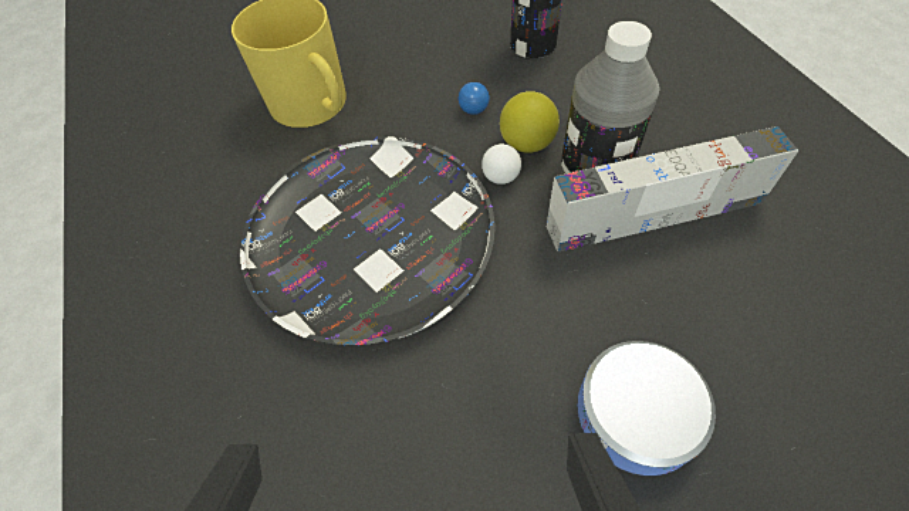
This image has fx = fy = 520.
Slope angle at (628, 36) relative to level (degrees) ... 0
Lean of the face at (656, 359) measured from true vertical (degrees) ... 90
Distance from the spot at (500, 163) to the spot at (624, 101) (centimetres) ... 12.0
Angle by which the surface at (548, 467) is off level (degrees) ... 0
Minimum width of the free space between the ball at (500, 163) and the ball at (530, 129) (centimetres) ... 0.6
